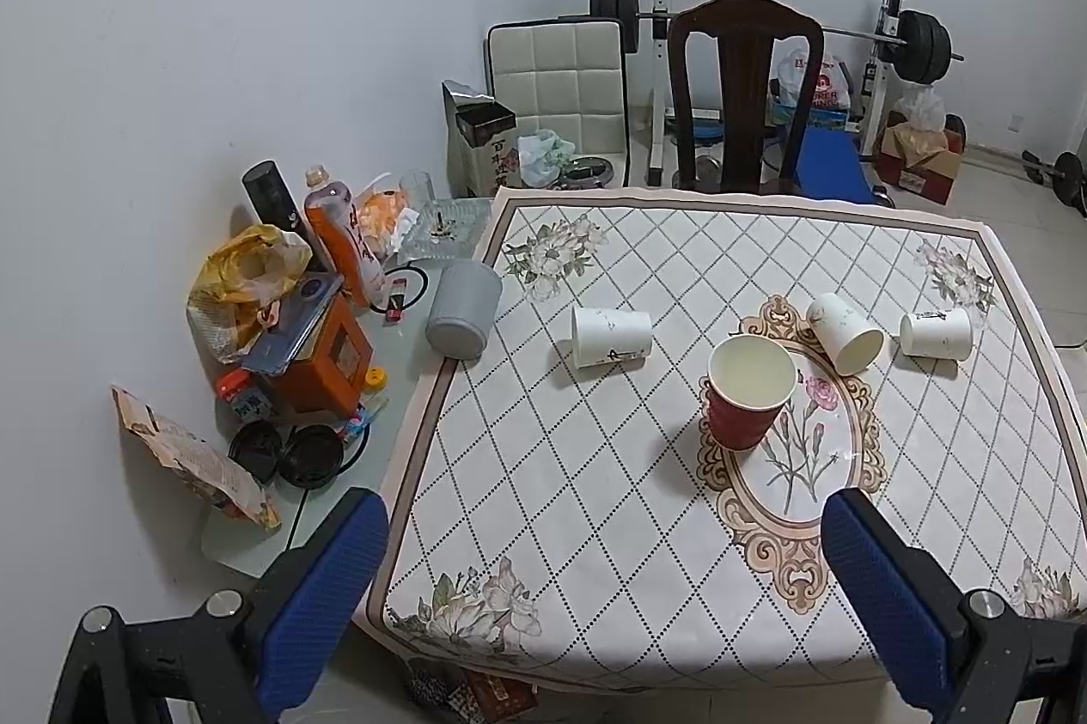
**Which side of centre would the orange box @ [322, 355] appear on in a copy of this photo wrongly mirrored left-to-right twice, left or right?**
left

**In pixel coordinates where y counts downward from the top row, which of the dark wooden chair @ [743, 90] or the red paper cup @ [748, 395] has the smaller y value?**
the dark wooden chair

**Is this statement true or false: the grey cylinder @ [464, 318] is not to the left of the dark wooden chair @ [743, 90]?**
false

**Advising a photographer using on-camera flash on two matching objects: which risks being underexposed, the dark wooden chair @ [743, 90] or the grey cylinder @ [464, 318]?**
the dark wooden chair

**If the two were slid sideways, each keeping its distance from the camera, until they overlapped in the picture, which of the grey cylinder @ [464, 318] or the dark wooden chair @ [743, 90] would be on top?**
the grey cylinder

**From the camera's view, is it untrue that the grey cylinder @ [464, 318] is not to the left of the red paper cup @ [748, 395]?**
yes

